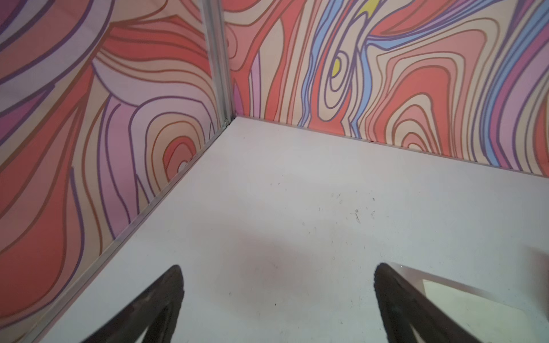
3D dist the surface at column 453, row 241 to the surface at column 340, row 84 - 33.4 centimeters
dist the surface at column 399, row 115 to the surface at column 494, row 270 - 29.4 centimeters
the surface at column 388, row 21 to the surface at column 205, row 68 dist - 37.8 centimeters
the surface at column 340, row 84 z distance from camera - 42.9 centimeters
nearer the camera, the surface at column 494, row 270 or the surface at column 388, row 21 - the surface at column 494, row 270
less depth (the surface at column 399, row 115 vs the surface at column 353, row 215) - the surface at column 353, row 215
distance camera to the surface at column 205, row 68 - 43.7 centimeters
